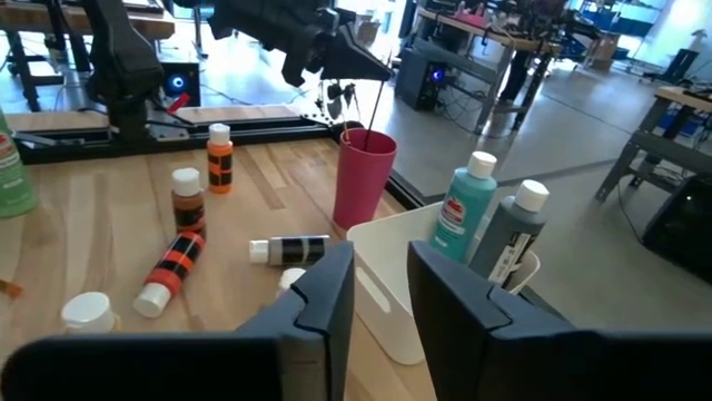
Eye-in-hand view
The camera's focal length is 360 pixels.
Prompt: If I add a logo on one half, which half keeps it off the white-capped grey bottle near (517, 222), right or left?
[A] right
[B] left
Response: [B] left

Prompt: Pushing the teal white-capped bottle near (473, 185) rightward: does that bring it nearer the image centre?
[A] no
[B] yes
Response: [A] no

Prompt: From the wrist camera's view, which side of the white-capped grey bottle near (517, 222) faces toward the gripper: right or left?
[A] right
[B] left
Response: [B] left

